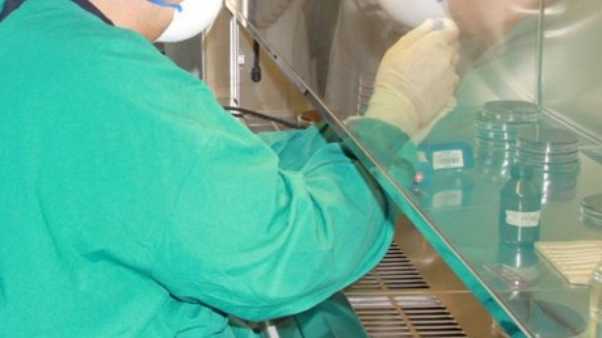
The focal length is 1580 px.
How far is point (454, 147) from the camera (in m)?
1.732
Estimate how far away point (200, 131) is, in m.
1.842
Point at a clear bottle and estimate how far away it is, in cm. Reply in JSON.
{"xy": [520, 208], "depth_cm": 163.6}
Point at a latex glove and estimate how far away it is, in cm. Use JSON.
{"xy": [416, 77], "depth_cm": 182.0}
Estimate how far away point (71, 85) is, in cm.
188.5
